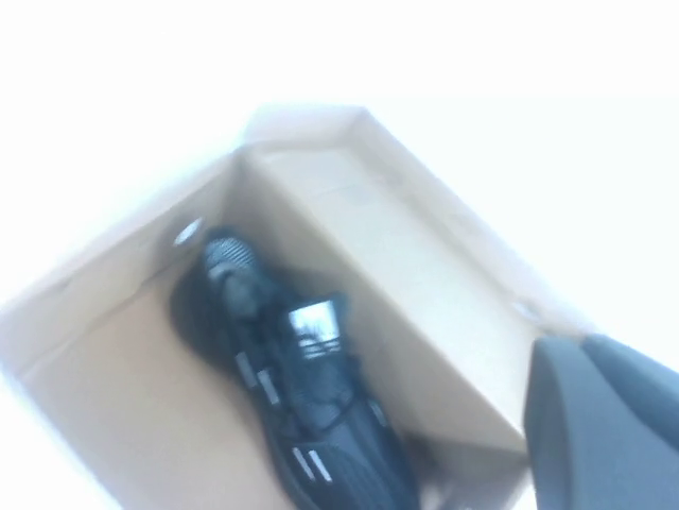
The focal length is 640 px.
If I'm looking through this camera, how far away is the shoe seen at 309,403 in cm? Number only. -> 46.0
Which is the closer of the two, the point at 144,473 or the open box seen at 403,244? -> point at 144,473
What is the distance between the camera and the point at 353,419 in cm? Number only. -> 47.0
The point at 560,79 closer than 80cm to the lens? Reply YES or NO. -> YES
